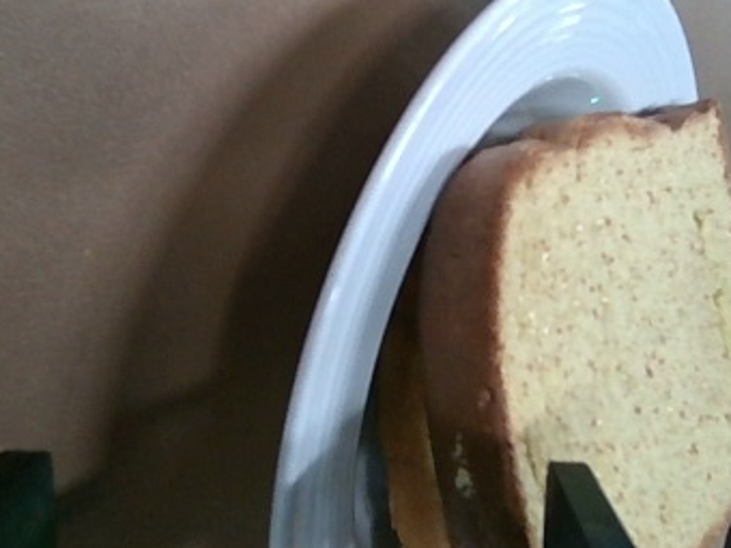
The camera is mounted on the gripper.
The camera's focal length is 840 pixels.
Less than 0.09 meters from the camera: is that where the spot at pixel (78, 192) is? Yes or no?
No
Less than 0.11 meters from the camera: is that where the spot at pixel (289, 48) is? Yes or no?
No
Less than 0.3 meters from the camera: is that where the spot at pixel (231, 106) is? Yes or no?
Yes
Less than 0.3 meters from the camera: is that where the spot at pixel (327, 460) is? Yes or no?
Yes
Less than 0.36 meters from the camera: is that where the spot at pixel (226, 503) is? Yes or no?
Yes
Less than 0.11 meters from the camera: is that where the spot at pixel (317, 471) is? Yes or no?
No
